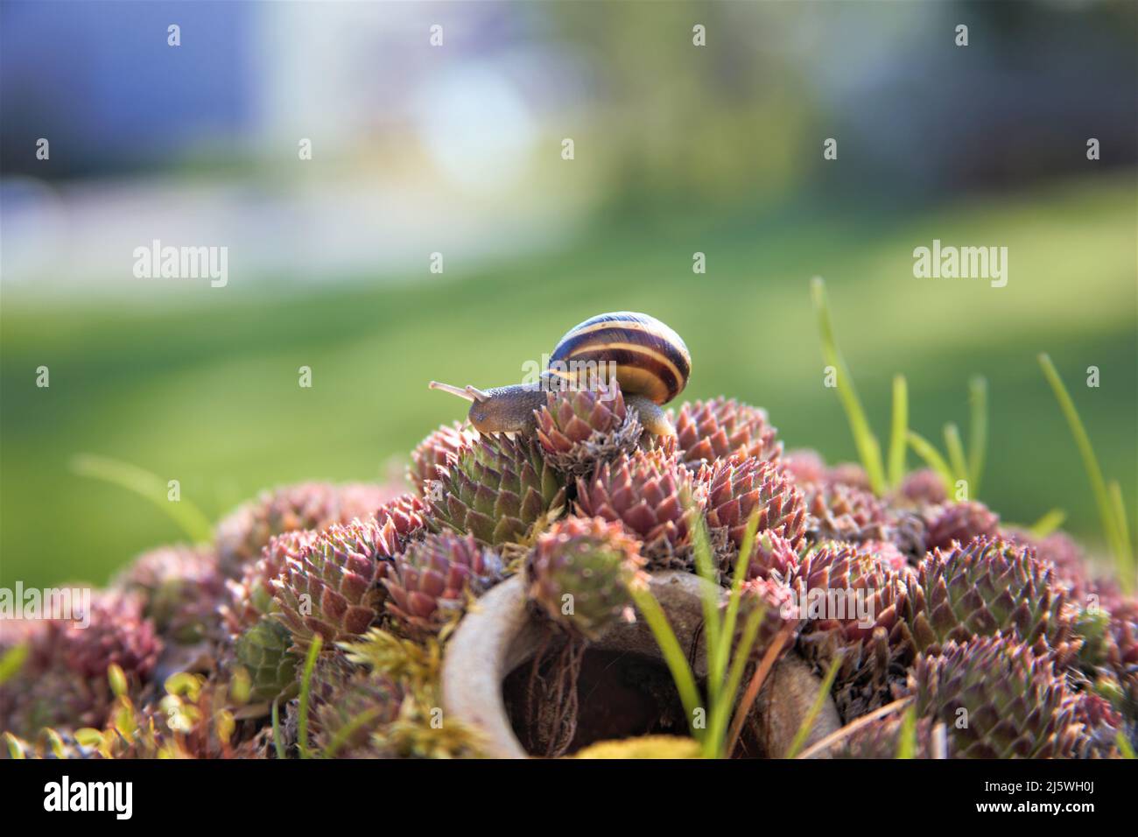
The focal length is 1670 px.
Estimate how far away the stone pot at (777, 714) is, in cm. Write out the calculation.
Edge pixels: (439, 699), (830, 699)
Physical span ~ 4.8 cm
Apparent span = 830 - 439 = 391 px
Depth = focal length * physical span / apparent span = 1670 * 4.8 / 391 = 20.5 cm
